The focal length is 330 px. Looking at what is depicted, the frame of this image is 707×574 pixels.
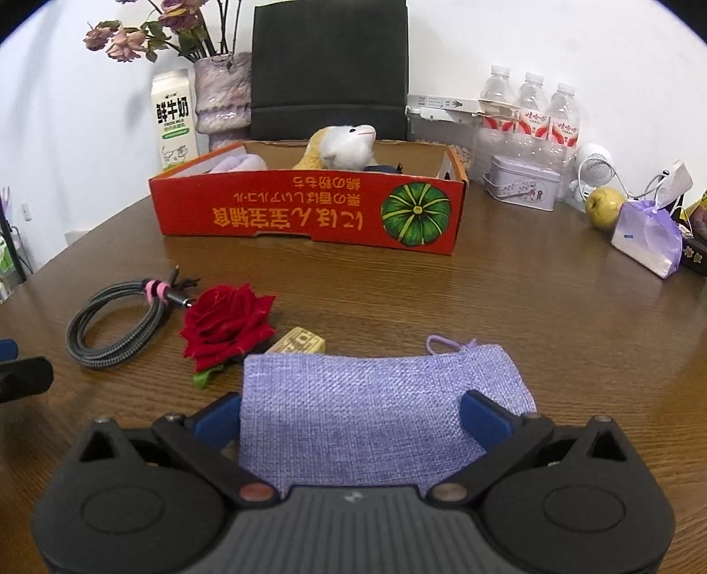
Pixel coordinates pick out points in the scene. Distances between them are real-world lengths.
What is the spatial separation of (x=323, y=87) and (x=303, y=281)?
36.1cm

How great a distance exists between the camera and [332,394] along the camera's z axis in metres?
0.149

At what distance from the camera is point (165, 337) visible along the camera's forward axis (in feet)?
0.645

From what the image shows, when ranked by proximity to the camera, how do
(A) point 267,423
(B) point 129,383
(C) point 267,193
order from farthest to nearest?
(C) point 267,193, (B) point 129,383, (A) point 267,423

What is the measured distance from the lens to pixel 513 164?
402 mm

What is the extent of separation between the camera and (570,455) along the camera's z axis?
0.062 m

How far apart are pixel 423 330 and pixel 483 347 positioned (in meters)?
0.042

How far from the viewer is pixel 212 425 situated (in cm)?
10.1

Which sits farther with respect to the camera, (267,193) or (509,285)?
(267,193)

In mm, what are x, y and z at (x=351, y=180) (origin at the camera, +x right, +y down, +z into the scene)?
(-3, -114, 256)

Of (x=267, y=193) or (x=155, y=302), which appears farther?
(x=267, y=193)

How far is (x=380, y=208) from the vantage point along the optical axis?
0.876 feet

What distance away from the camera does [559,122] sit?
1.306 feet

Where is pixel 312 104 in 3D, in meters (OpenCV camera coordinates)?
(-0.066, -0.334, 0.430)

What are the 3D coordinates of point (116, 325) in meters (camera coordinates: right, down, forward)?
(-0.183, 0.005, 0.204)

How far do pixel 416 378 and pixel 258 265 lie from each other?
0.576ft

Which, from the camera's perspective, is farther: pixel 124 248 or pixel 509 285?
pixel 124 248

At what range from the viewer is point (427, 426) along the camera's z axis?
0.448 feet

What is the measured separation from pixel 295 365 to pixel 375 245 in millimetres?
167

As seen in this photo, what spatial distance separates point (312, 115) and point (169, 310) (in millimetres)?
387

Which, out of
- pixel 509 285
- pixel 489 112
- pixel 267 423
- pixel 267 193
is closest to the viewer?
pixel 267 423

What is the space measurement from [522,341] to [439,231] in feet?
0.400

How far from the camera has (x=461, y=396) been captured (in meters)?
0.142
